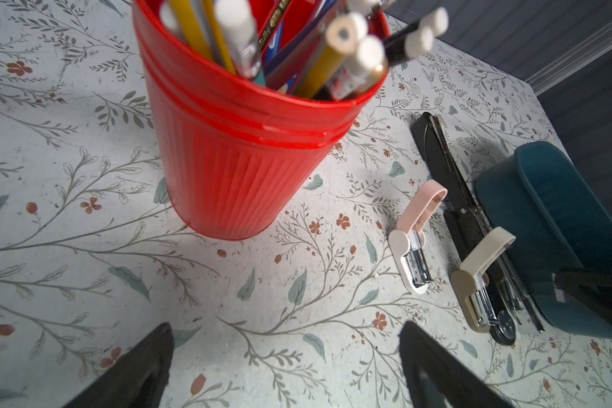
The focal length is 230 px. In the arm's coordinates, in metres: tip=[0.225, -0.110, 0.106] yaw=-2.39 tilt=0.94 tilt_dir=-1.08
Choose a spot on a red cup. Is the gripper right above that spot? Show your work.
Red cup: pixel (241, 159)
Spot straight below the gripper: (241, 327)
Offset right in the picture ~ -0.025 m
Offset up in the picture ~ 0.059 m
Picture right, in the arm's axes = (cos(yaw), sin(yaw)) = (cos(-2.39), sin(-2.39)) = (-0.731, -0.683)
Picture up, in the arm's axes = (-sin(yaw), cos(yaw)) = (0.683, -0.731)
Move = offset right * picture right + offset up * picture up = -0.025 * (-0.731, -0.683) + 0.059 * (0.683, -0.731) = (0.059, -0.026) m
New position = tip + move = (0.225, -0.110) + (0.059, -0.026) = (0.284, -0.136) m
Distance to move = sqrt(0.059**2 + (-0.026)**2) = 0.064 m
Lined up (within 0.02 m)? 0.064 >= 0.02, so no
